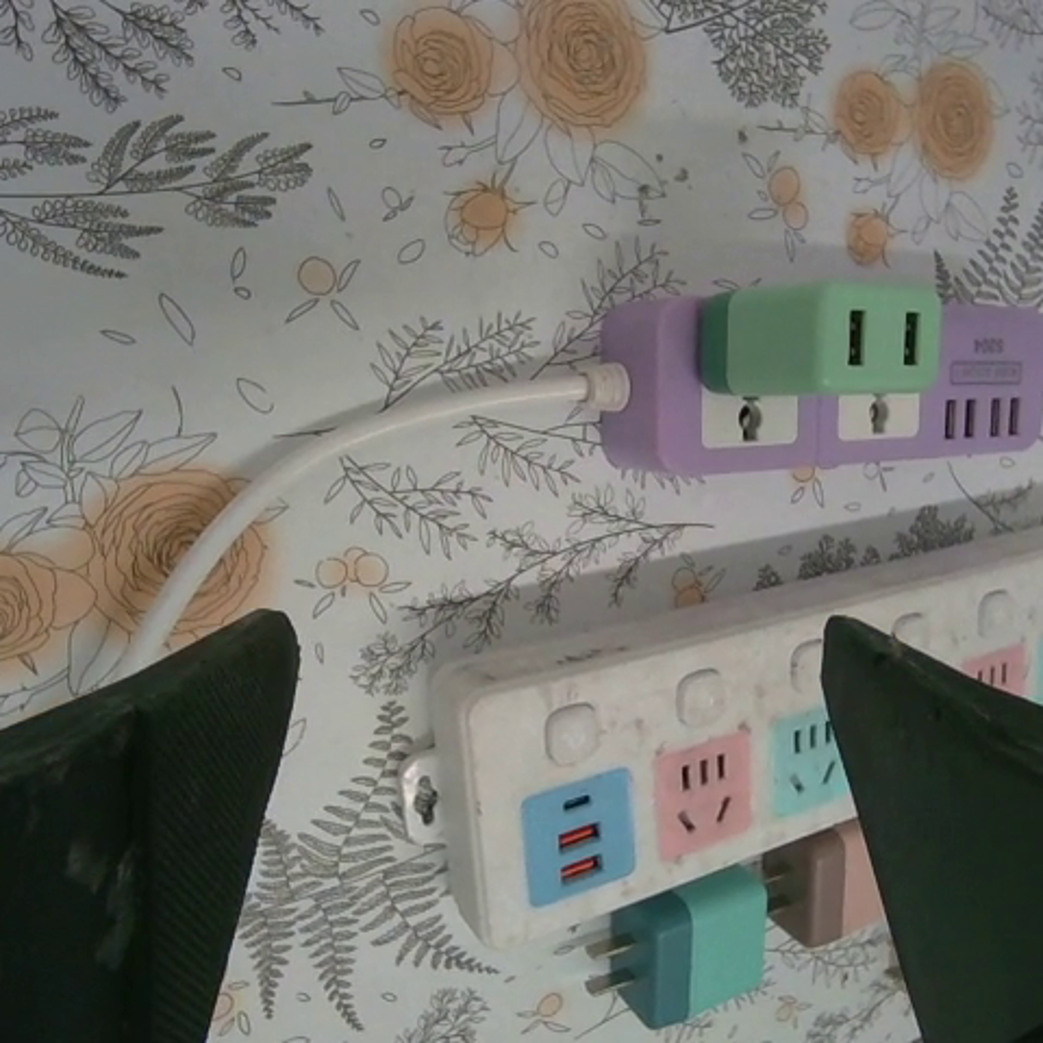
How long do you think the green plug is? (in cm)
5.9
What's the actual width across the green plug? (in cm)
2.4
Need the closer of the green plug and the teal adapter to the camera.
green plug
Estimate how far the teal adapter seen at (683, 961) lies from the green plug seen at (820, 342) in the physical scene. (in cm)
19.3
